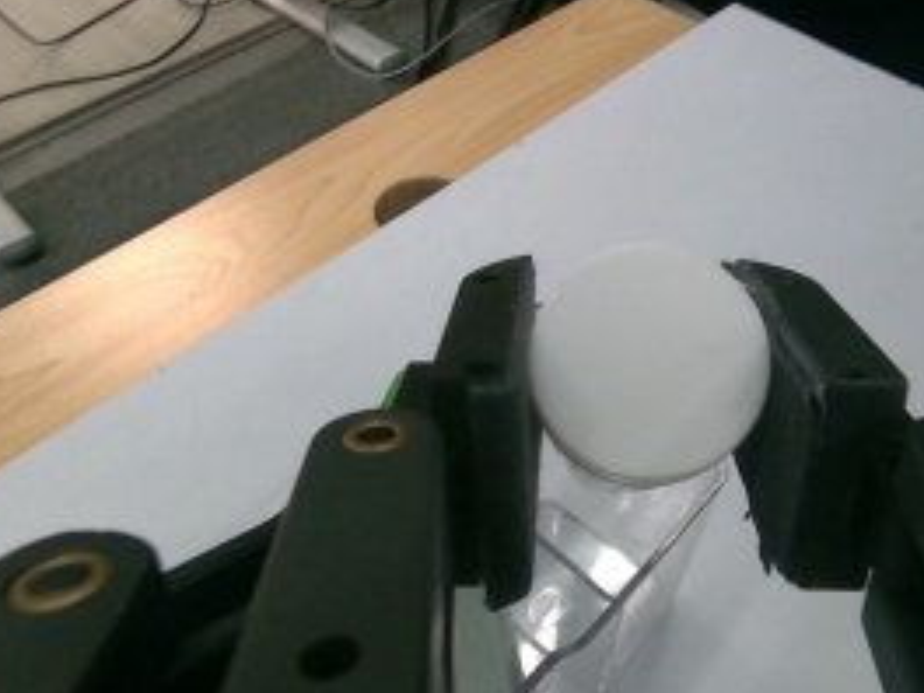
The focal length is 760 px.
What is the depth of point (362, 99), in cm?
149.6
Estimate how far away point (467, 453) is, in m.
0.085
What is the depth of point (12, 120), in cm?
138.8
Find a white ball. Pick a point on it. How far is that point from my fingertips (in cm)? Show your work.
Where the fingertips would meet: at (614, 362), depth ≈ 10.8 cm
White ball: at (649, 351), depth ≈ 9.9 cm
Forward = object depth - fingertip depth = 9.9 - 10.8 = -0.9 cm
Right of the fingertips ≈ 0.4 cm
Down from the fingertips ≈ -0.1 cm
Distance = √(forward² + right² + down²) = √((-0.9)² + 0.4² + (-0.1)²) = 1.0 cm
